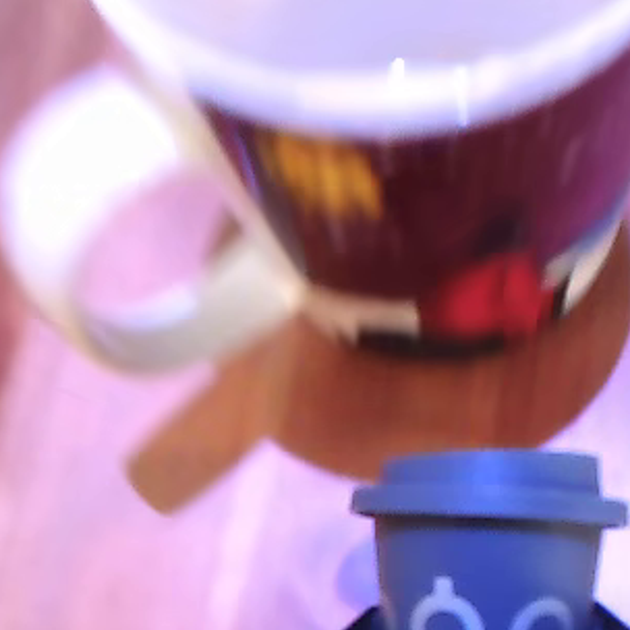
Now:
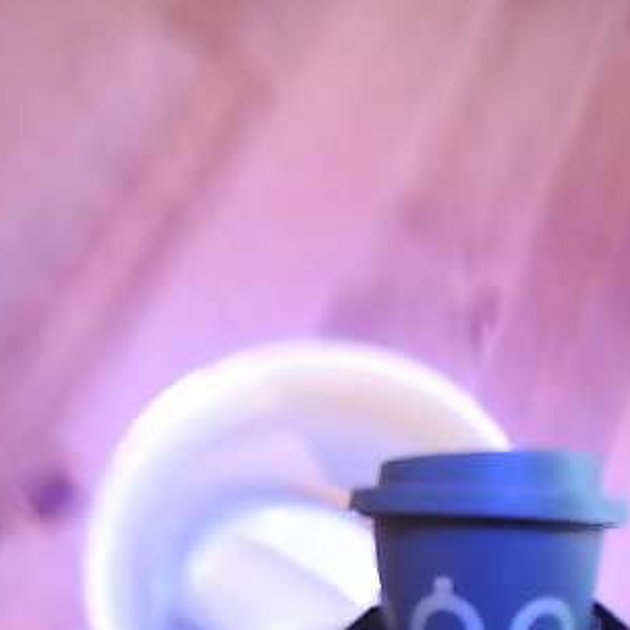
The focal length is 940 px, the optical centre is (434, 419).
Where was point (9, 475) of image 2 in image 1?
hidden
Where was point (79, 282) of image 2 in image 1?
out of view
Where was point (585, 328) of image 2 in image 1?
out of view
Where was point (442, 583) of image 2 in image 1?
moved
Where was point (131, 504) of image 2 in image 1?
out of view
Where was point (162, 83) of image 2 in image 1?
out of view
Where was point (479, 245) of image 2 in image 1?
out of view
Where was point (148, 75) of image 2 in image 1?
out of view
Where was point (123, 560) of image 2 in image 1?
out of view
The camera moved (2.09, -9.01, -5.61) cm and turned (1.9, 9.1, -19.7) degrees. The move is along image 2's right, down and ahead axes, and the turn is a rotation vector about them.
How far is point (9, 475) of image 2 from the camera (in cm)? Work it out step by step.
In image 1: hidden, so can't triangulate
Estimated depth ≈ 24.2 cm
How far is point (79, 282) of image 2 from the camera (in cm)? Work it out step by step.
In image 1: out of view, so can't triangulate
Estimated depth ≈ 26.5 cm
